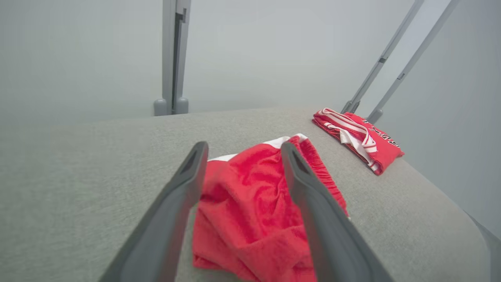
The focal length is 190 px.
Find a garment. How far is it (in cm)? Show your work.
Position in the image: (368, 141)
Endpoints: (325, 108), (391, 162)
Size in pixels = √((391 − 325)² + (162 − 108)²) = 85 px
Physical size ≈ 17.9 cm
Depth = focal length × physical size ÷ size in pixels = 190 × 17.9 ÷ 85 = 40.0 cm
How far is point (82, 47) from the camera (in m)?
0.431
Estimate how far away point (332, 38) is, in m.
0.779
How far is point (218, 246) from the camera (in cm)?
15.0
